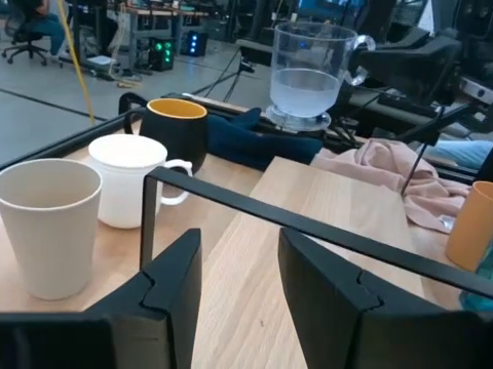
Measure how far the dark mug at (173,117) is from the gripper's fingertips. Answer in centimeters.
37.1 cm

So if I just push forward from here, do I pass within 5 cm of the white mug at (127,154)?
no

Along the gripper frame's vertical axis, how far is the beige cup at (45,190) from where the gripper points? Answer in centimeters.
4.9 cm down

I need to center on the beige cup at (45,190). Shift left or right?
left

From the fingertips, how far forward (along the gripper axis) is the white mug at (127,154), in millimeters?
270 mm

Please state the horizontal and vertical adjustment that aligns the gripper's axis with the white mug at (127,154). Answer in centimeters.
10.6 cm left; 3.8 cm down

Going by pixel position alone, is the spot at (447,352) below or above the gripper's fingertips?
below

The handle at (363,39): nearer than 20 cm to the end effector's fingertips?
no

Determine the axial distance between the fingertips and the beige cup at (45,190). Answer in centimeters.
18.2 cm

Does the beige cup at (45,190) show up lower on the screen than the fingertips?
no

